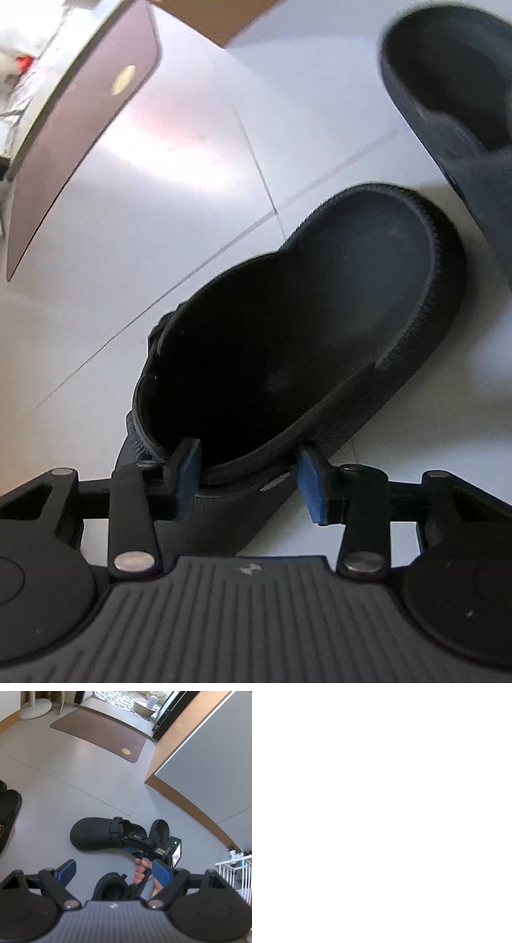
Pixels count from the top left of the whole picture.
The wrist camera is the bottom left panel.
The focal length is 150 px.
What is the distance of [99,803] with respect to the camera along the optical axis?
0.592 m

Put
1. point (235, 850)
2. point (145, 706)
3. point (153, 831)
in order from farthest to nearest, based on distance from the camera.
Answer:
point (145, 706), point (235, 850), point (153, 831)

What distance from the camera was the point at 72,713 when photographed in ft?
2.582

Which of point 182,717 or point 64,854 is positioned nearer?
point 64,854

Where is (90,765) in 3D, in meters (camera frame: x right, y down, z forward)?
(-0.169, -0.255, 0.654)

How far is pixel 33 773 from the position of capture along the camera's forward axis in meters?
0.516

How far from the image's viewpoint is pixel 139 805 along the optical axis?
674 mm

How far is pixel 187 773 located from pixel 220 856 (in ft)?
2.164

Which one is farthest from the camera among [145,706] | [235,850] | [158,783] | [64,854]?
[145,706]

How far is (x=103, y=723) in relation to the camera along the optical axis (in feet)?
2.781

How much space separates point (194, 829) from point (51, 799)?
2.529 ft

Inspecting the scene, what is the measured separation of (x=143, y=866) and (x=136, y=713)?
1.444 metres

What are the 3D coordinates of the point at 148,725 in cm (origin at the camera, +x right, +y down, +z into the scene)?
(21.7, -80.9, 107.3)

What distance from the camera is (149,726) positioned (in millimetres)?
1068

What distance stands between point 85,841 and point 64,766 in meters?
0.384

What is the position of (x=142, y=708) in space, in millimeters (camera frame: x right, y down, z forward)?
(193, -1106, 1150)

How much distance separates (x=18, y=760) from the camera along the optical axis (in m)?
0.507

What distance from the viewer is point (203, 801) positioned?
67.6cm

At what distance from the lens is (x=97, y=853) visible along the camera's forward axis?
1.664 ft

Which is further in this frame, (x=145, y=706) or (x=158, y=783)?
(x=145, y=706)

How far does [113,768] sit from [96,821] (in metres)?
0.353

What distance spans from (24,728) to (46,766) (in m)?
0.410

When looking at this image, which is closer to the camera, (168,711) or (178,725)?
(178,725)
